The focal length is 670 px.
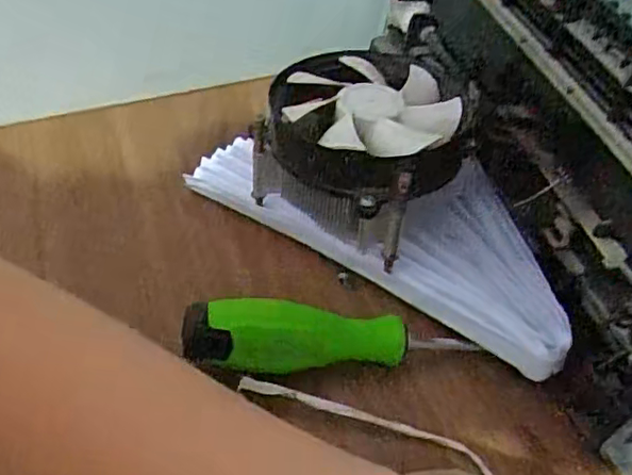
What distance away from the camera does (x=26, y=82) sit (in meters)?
0.367

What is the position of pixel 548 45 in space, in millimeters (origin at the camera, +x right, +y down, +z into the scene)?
(103, -85, 296)

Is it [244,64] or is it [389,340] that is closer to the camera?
[389,340]

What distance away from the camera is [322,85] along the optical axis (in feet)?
1.057

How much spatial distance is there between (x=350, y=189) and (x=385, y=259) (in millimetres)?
37

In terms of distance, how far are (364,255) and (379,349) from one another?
0.047 m

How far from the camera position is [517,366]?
0.294 metres

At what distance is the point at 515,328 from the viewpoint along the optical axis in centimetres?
29.7

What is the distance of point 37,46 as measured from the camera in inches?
13.04

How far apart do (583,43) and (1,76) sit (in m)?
0.301

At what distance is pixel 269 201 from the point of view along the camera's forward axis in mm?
331

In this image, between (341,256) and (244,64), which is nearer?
(341,256)

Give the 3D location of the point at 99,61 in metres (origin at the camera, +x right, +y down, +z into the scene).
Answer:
(-0.107, -0.087, 0.328)

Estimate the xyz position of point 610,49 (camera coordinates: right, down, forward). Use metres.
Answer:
(0.117, -0.075, 0.266)

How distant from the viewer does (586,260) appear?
0.948 feet

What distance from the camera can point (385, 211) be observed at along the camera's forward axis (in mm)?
292

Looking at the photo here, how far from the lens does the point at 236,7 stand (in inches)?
17.79

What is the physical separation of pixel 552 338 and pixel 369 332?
8.0 centimetres

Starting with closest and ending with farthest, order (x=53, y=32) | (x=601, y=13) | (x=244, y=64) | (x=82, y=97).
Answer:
(x=601, y=13) → (x=53, y=32) → (x=82, y=97) → (x=244, y=64)

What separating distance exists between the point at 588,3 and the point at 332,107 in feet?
0.380

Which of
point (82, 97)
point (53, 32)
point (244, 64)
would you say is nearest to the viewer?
point (53, 32)

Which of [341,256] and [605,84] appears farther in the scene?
[341,256]

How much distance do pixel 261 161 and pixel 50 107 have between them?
0.485 feet
